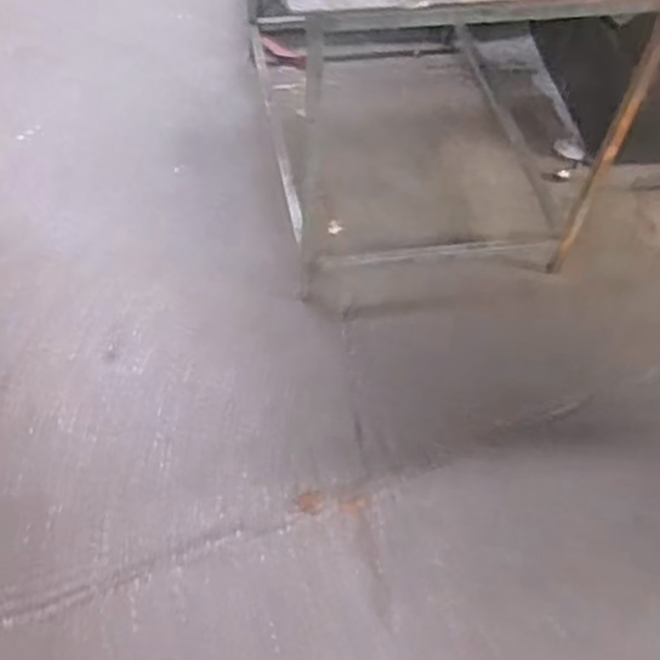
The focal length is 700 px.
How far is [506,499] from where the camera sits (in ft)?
5.121

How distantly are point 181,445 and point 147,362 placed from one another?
254mm

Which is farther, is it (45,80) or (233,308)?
(45,80)

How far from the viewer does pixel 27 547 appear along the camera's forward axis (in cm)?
142.3

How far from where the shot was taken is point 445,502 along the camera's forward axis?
5.083 feet

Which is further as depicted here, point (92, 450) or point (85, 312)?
point (85, 312)

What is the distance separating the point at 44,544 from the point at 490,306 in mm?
1255

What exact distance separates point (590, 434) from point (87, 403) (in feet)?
3.949

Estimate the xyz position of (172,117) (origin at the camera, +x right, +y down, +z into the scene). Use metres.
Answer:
(-0.495, -0.655, 2.296)

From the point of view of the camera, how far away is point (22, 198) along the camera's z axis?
6.805ft

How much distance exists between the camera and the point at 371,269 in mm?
1817

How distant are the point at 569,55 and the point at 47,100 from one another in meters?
1.639

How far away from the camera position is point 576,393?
1787 mm

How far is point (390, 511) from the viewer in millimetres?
1514

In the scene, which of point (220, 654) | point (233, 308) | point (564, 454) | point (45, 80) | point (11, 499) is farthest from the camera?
point (45, 80)

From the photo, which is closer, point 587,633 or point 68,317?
point 587,633

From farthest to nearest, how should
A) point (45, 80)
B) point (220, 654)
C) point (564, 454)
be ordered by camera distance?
1. point (45, 80)
2. point (564, 454)
3. point (220, 654)

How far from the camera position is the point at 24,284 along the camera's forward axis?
6.106 ft

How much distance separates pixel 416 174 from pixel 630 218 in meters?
0.640

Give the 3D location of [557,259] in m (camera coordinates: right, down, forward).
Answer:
(0.608, -0.180, 1.944)

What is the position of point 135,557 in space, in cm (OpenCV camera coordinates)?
(-40.9, 47.9, 141.8)

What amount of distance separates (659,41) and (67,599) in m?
1.641

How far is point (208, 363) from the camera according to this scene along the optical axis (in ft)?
5.700
